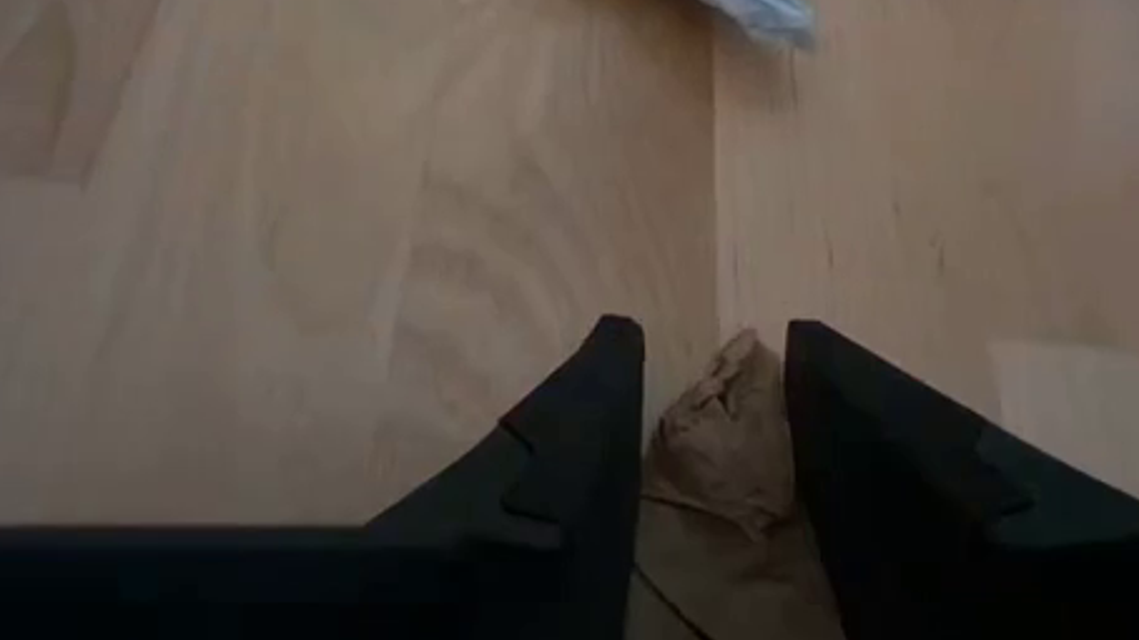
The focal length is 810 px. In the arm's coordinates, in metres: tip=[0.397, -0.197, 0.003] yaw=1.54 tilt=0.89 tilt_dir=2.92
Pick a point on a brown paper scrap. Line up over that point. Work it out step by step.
Brown paper scrap: at (721, 450)
Going straight down, the gripper lands at: (715, 365)
Offset right in the picture: about 0.000 m
Offset up in the picture: about -0.012 m
Picture right, in the arm's axes = (cos(yaw), sin(yaw)) = (cos(1.54), sin(1.54)) = (0.031, 1.000)
Picture up, in the arm's axes = (-sin(yaw), cos(yaw)) = (-1.000, 0.031)
Move = offset right * picture right + offset up * picture up = 0.000 * (0.031, 1.000) + (-0.012) * (-1.000, 0.031) = (0.012, 0.000) m
New position = tip + move = (0.397, -0.197) + (0.012, 0.000) = (0.409, -0.197) m
Length of the move = sqrt(0.012^2 + 0.000^2) = 0.012 m
Lined up before moving (within 0.02 m)? 0.012 < 0.02, so yes
